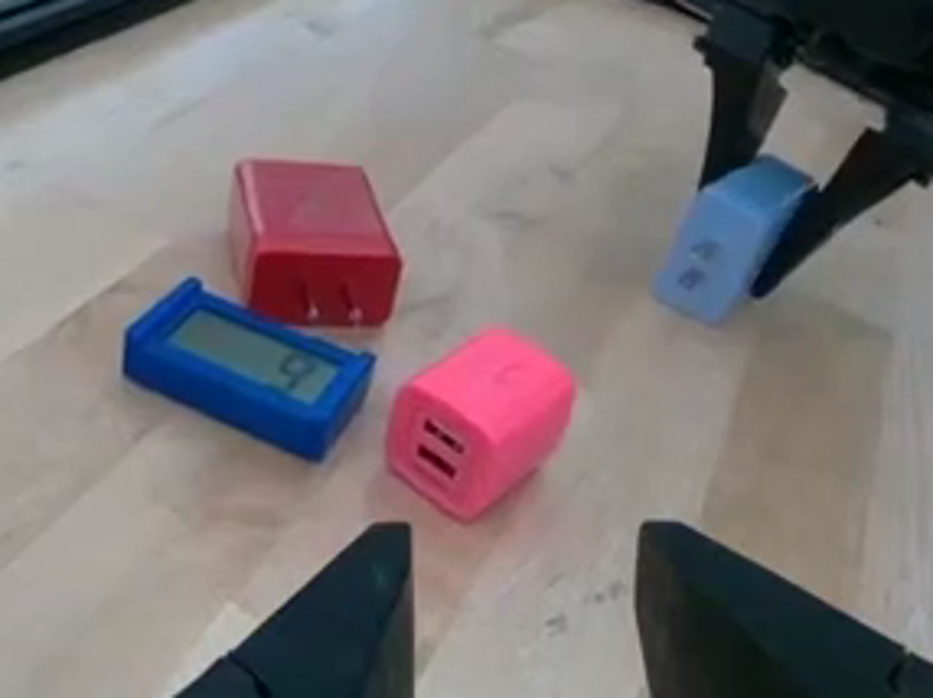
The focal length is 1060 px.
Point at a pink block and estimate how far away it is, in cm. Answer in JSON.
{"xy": [481, 415], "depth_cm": 26.8}
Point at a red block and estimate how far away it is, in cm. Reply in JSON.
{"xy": [318, 239], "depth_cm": 32.2}
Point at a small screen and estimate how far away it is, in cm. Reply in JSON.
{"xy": [243, 363], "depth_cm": 29.5}
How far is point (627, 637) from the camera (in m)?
0.264
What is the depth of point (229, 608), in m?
0.246
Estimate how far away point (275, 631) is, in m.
0.080
